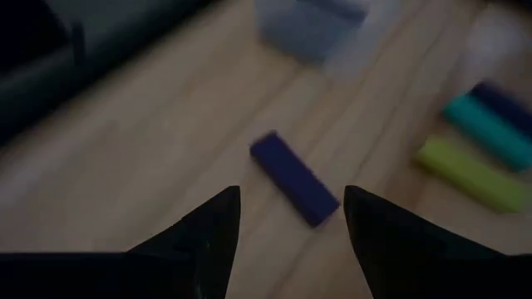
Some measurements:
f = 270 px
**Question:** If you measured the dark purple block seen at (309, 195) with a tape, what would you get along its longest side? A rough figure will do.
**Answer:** 0.07 metres

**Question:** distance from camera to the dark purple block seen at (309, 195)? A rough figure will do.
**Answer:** 0.19 metres

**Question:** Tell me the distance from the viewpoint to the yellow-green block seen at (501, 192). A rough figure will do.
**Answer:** 0.20 metres

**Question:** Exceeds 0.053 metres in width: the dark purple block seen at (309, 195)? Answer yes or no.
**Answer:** no

